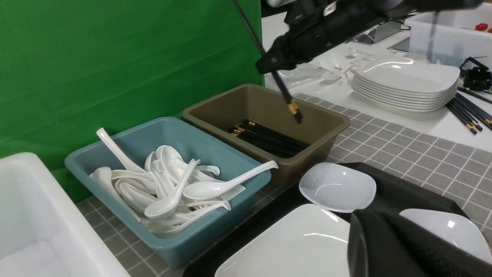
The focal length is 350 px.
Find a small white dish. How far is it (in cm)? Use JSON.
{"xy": [337, 187], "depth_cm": 66.3}
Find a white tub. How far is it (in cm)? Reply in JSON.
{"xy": [38, 199], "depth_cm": 49.7}
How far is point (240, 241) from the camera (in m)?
0.56
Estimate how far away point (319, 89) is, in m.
1.10
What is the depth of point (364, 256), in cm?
8.6
